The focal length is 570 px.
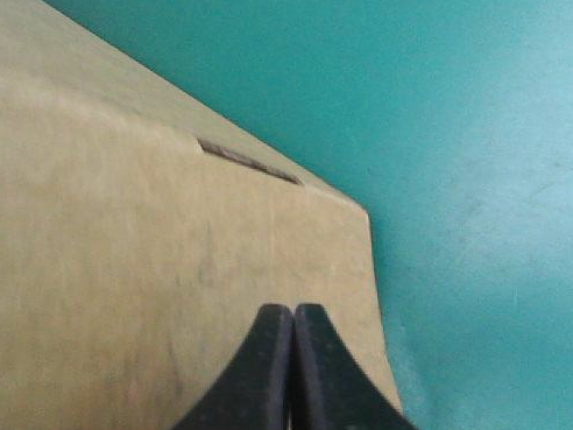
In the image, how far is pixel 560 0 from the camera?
236 millimetres

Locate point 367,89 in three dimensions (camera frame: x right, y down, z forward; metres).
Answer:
(0.038, -0.059, 0.268)

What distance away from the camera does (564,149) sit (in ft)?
0.756

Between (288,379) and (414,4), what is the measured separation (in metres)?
0.215

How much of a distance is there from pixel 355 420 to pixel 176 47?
0.276 metres

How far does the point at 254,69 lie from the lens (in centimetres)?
29.4

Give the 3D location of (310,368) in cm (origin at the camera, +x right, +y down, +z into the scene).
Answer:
(0.4, 2.4, 9.3)

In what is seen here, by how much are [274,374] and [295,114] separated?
20.6 centimetres

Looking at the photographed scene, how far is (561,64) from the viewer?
23.3 centimetres

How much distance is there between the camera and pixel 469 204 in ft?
0.805

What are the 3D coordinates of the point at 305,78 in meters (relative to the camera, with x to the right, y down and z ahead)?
(0.009, -0.067, 0.281)

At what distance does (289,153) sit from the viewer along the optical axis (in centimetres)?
28.2

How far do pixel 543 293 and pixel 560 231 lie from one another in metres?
0.025

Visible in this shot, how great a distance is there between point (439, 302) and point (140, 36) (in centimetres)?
21.9

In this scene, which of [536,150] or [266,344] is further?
[536,150]

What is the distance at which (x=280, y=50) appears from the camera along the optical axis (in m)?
0.288

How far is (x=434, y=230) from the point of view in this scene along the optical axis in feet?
0.823

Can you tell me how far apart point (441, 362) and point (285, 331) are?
0.160 m

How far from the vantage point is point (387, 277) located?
25.8 cm

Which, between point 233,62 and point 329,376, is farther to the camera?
point 233,62
